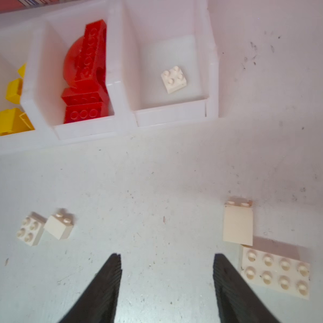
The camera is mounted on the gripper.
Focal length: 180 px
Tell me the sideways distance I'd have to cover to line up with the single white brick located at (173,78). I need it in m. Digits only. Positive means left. -0.019
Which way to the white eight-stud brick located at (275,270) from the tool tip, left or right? right
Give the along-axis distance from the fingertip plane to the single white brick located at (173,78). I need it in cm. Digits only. 24.1
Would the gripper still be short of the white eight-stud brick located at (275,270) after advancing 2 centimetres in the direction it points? Yes
